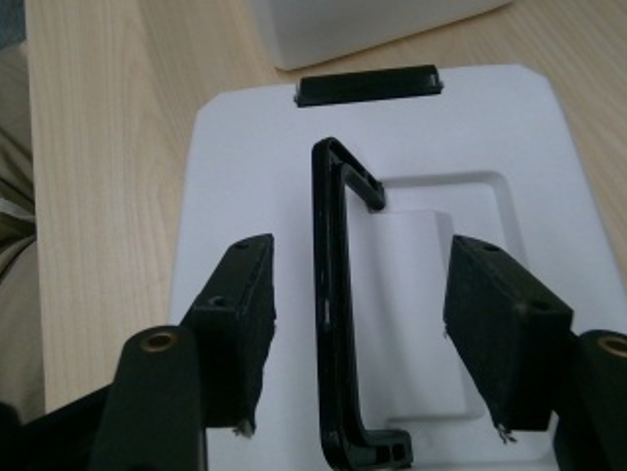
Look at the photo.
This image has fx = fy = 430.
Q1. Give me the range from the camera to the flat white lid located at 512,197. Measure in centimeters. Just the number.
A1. 17.4

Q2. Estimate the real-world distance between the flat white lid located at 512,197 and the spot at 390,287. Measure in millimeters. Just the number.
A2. 64

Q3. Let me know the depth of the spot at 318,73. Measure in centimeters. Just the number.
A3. 24.9

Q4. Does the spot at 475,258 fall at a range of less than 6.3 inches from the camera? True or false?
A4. true

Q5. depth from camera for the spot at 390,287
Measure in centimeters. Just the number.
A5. 16.5

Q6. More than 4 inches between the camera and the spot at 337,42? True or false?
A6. true

